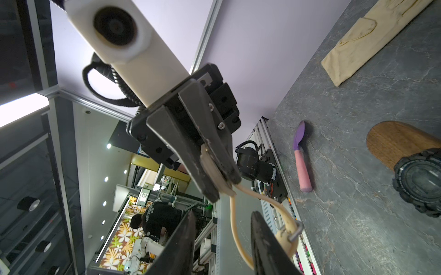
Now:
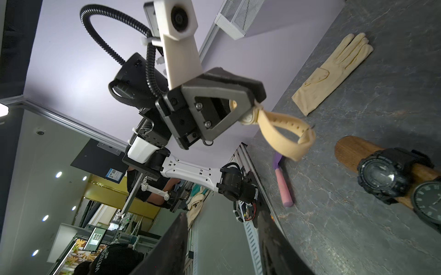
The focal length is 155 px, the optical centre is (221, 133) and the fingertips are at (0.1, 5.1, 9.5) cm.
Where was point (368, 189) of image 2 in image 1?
[406, 197]
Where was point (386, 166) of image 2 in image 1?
[439, 173]
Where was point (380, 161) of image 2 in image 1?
[431, 164]
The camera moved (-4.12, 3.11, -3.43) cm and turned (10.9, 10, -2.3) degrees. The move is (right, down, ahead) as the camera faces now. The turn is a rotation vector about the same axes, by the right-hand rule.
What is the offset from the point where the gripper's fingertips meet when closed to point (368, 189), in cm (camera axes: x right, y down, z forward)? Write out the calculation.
Match in image 1: (406, 197)
Lens distortion: small
Without the rotation = (406, 197) rotated by (-10.9, -10, 2.3) degrees = (362, 226)
Disparity in y = 226 - 189 = 37 px
Pixels from centre = 226 - 133 = 93 px
Depth = (focal length * move down - pixels from centre * move ahead) / disparity = (155 * 3.11 - 93 * (-3.43)) / 37 = (482.05 - (-318.99)) / 37 = 801.04 / 37 = 21.6 cm
Right of the camera ≈ 20.5 cm
Down from the camera ≈ 7.3 cm
From the fingertips = (right, down, depth) - fingertips = (20.5, 7.3, 21.6) - (0.1, 5.1, 9.5) = (20.4, 2.2, 12.1) cm
If I closed now, would that point be between the fingertips? no
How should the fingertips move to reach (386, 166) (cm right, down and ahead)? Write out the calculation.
Match in image 1: (439, 173)
Lens distortion: small
Without the rotation = (439, 173) rotated by (-10.9, -10, 2.3) degrees = (382, 202)
Disparity in y = 202 - 166 = 36 px
Pixels from centre = 202 - 133 = 69 px
Depth = (focal length * move down - pixels from centre * move ahead) / disparity = (155 * 3.11 - 69 * (-3.43)) / 36 = (482.05 - (-236.67)) / 36 = 718.72 / 36 = 20.0 cm
Right of the camera ≈ 21.4 cm
Down from the camera ≈ 4.0 cm
From the fingertips = (right, down, depth) - fingertips = (21.4, 4.0, 20.0) - (0.1, 5.1, 9.5) = (21.3, -1.1, 10.5) cm
If I closed now, would that point be between the fingertips? no
